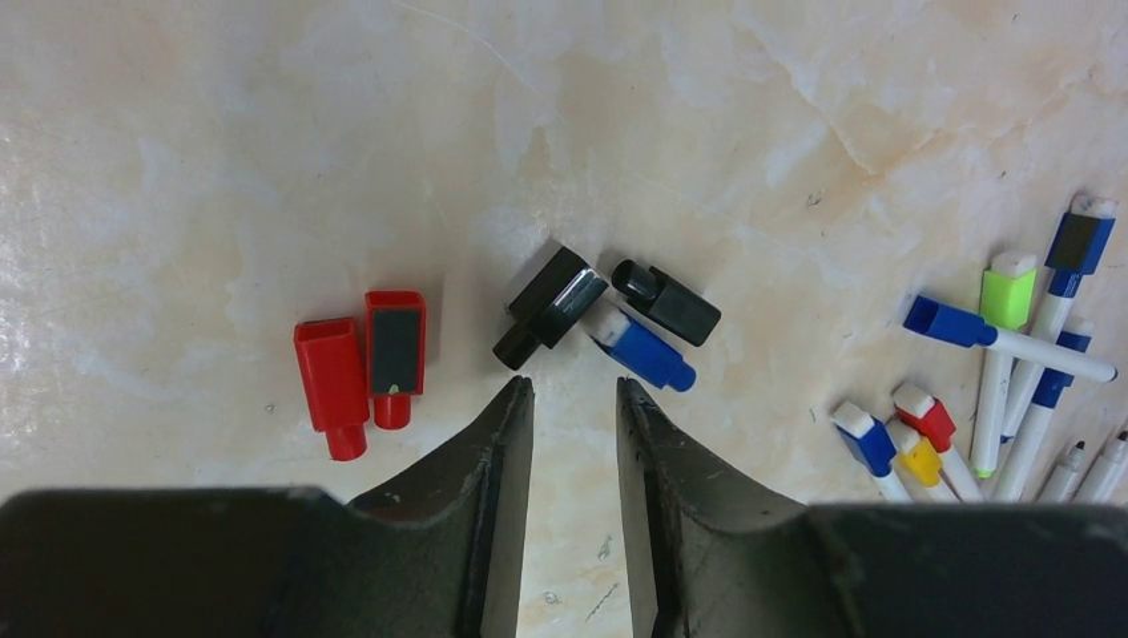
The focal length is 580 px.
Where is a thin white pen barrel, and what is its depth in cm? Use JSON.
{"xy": [1035, 422], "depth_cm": 25.5}
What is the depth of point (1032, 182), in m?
0.213
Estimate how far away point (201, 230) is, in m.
0.120
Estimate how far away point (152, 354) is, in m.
0.125
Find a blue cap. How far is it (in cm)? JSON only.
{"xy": [942, 322], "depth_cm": 20.4}
